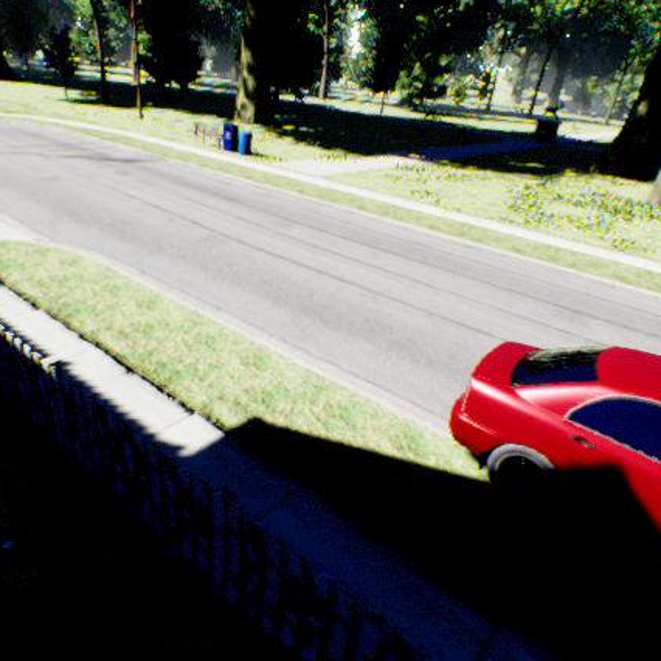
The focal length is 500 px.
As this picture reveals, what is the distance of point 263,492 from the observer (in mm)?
5125

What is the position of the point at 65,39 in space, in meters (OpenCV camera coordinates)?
(-20.58, -22.42, 38.98)

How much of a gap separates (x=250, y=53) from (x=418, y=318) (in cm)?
3384

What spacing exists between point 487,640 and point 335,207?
586 inches

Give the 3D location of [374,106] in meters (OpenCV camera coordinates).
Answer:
(6.39, -33.26, 77.41)

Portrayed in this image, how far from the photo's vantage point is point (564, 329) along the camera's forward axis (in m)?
10.2

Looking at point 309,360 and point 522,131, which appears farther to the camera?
point 522,131

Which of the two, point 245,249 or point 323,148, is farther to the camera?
point 323,148

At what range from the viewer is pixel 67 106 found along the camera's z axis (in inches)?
1457

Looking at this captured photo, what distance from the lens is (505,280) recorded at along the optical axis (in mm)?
12499

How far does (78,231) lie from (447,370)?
31.4 feet

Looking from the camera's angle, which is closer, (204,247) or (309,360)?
(309,360)

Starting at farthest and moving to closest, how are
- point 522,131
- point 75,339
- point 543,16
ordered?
1. point 543,16
2. point 522,131
3. point 75,339

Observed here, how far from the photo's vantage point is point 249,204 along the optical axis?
54.2ft

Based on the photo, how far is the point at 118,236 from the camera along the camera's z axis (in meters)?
12.2

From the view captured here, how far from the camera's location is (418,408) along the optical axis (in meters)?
7.09

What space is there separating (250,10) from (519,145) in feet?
78.7

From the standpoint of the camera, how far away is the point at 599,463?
4860 mm

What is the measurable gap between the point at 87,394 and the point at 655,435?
521 cm

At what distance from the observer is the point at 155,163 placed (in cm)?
2104

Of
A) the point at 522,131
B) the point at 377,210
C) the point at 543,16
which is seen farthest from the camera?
the point at 543,16

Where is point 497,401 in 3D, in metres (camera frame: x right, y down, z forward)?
(1.76, 0.77, 5.37)

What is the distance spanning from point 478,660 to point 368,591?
985mm
